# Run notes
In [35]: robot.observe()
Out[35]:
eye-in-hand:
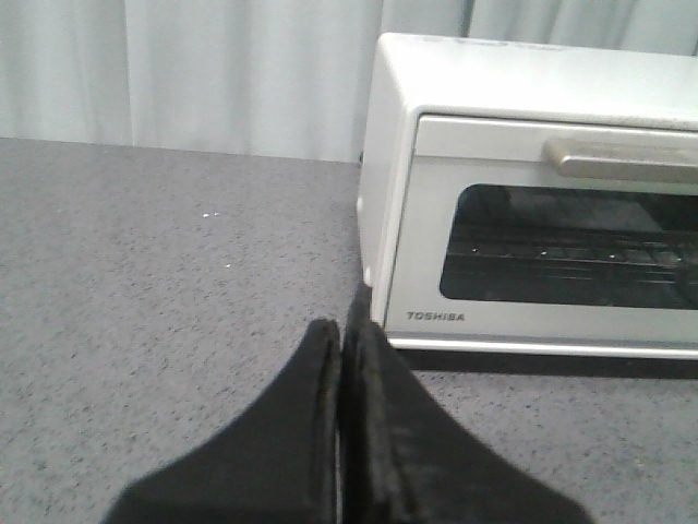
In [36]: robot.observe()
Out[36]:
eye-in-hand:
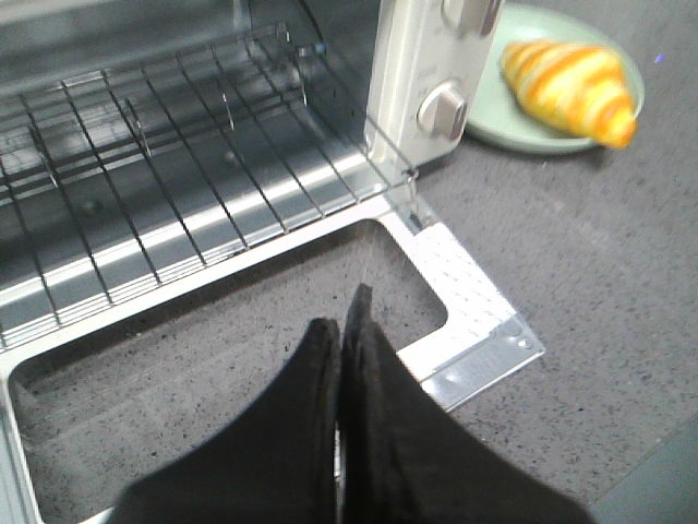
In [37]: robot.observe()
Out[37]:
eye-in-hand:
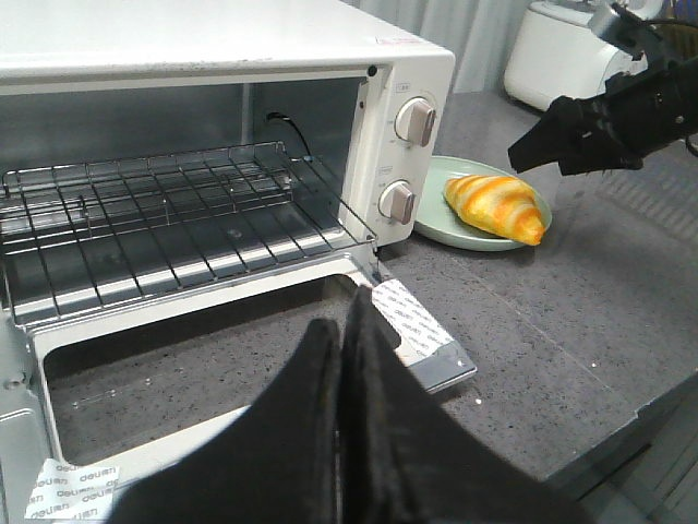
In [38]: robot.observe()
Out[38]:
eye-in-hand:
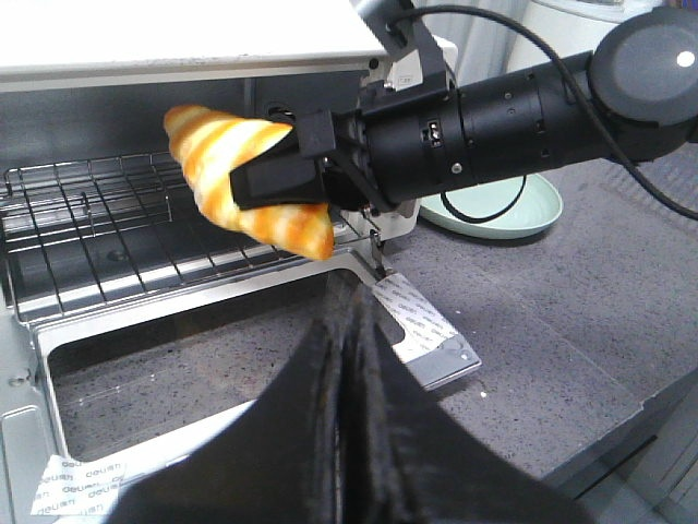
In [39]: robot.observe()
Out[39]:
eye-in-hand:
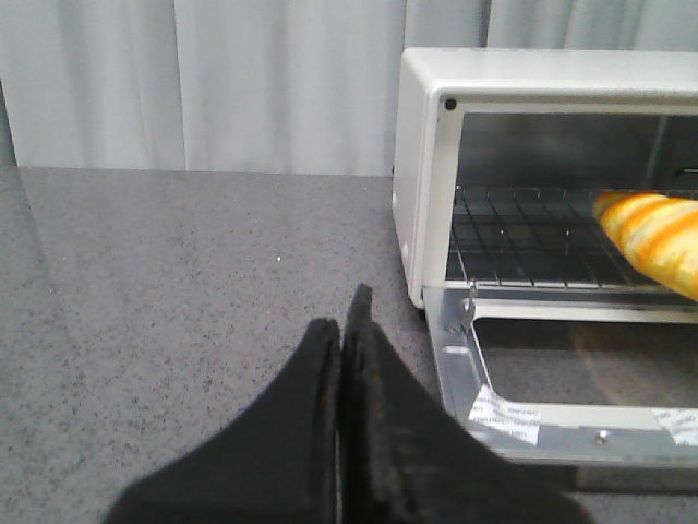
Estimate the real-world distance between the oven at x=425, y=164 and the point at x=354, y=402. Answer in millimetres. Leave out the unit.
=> 296
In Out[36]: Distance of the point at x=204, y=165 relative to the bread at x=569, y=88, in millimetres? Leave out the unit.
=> 281
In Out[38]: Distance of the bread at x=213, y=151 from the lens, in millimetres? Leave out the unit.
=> 333
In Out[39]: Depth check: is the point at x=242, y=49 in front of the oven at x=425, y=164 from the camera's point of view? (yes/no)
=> No
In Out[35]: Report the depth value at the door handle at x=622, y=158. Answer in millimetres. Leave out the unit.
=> 299
